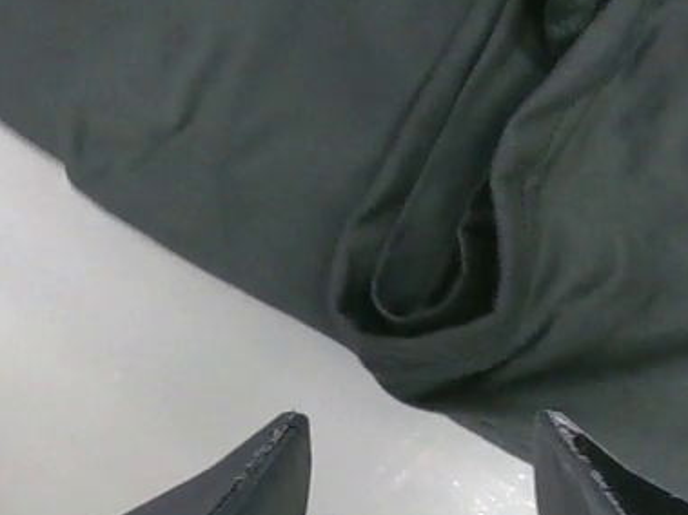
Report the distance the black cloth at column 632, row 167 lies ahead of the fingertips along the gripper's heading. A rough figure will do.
about 7 centimeters
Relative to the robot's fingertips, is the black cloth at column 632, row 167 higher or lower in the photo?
higher
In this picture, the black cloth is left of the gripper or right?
right
